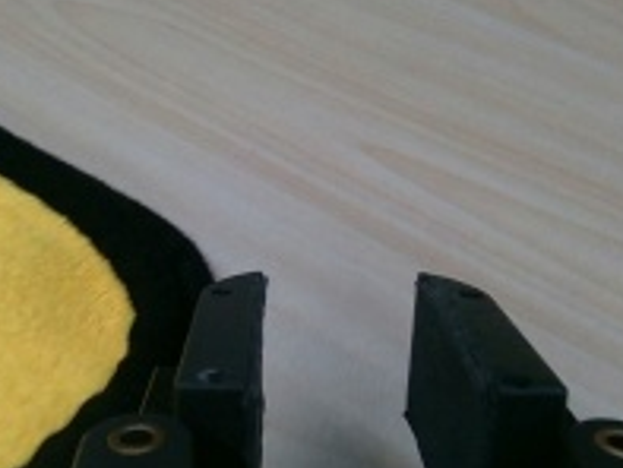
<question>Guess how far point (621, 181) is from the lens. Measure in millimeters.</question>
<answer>~162 millimeters</answer>
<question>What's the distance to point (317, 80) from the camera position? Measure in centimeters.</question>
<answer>~17.9 centimeters</answer>
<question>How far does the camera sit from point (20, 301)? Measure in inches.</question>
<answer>~5.2 inches</answer>
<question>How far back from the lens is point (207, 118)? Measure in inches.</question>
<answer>~6.7 inches</answer>
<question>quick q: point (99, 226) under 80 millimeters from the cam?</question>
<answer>nope</answer>
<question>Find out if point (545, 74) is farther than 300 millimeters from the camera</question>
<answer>nope</answer>
